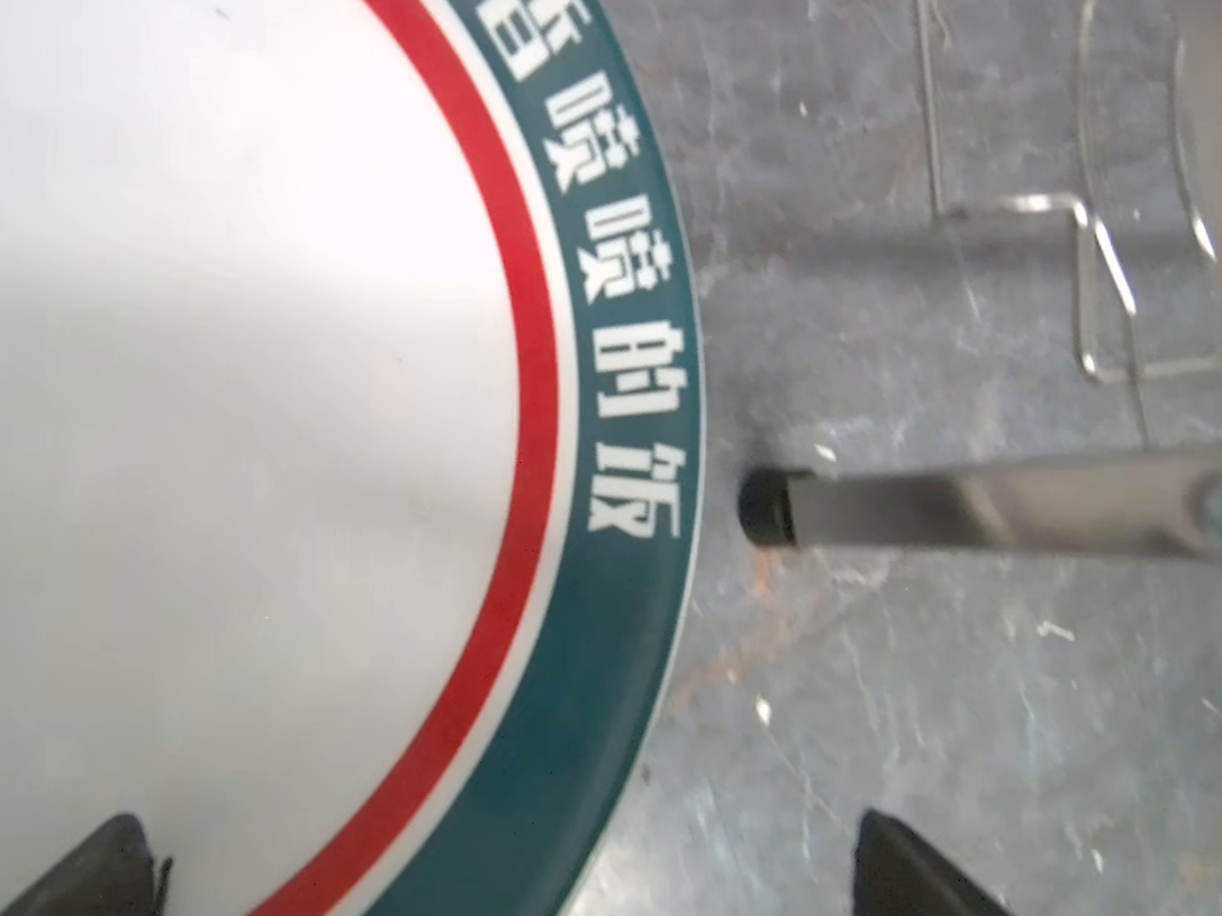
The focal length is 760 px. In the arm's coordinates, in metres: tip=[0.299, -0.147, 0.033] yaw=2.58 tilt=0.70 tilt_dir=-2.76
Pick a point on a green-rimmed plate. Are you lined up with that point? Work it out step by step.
Green-rimmed plate: pixel (612, 388)
Where the gripper would land if lowered straight down: (449, 802)
Gap right in the image ≈ 0.028 m
Gap up in the image ≈ 0.058 m
Image right, in the arm's axes = (cos(yaw), sin(yaw)) = (cos(2.58), sin(2.58)) = (-0.846, 0.533)
Image up, in the arm's axes = (-sin(yaw), cos(yaw)) = (-0.533, -0.846)
Move = gap right × image right + gap up × image up = 0.028 × (-0.846, 0.533) + 0.058 × (-0.533, -0.846) = (-0.055, -0.034) m
Goal = tip + move = (0.299, -0.147) + (-0.055, -0.034) = (0.244, -0.181) m
Length of the move = √((-0.055)² + (-0.034)²) = 0.065 m
Lined up (within 0.02 m)? 0.065 ≥ 0.02, so no
